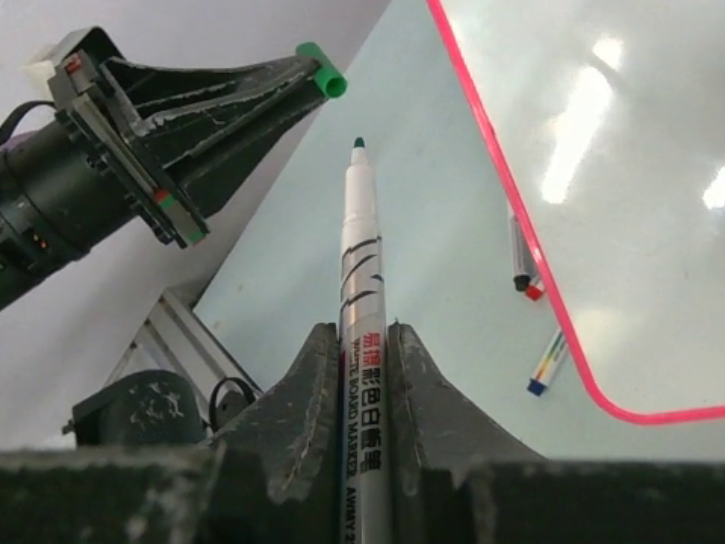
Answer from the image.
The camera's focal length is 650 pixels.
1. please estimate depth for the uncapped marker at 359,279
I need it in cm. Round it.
I'd say 14 cm.
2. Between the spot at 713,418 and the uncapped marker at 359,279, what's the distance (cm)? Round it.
About 24 cm apart.
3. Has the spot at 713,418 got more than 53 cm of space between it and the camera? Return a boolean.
False
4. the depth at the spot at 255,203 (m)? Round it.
About 0.73 m from the camera.
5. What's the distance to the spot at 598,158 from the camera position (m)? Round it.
Roughly 0.27 m.
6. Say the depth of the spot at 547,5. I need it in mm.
It's 263 mm away.
